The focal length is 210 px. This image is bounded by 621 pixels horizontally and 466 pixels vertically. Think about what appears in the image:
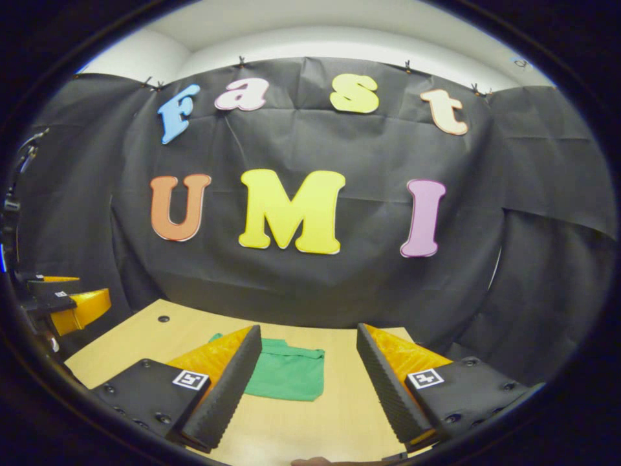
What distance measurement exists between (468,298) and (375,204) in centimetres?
63.6

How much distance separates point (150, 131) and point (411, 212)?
116.7 centimetres

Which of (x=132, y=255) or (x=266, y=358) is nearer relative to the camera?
(x=266, y=358)

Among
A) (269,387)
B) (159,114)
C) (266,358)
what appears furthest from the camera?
(159,114)

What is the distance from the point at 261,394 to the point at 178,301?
0.611 meters

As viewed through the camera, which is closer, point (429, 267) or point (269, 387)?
point (269, 387)

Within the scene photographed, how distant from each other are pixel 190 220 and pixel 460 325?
128.6 centimetres

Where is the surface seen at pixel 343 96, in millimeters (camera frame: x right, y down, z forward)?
(135, -626, 664)

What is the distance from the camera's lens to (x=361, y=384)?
0.422 m

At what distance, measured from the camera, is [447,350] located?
72.8 centimetres

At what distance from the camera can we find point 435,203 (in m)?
0.644

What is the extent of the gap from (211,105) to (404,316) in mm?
1276

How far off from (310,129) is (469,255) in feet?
2.753

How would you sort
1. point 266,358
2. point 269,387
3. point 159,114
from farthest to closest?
1. point 159,114
2. point 266,358
3. point 269,387

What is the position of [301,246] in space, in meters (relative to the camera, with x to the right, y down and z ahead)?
(-0.029, 0.053, 0.693)

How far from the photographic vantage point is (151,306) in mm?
679

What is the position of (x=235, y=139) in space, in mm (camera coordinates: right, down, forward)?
(-280, -401, 674)

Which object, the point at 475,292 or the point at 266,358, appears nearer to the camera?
the point at 266,358

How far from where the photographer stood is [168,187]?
671 millimetres

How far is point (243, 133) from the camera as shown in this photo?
2.205ft

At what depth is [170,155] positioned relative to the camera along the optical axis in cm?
65.7

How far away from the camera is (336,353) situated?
0.585 meters

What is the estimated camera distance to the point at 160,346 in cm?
44.8
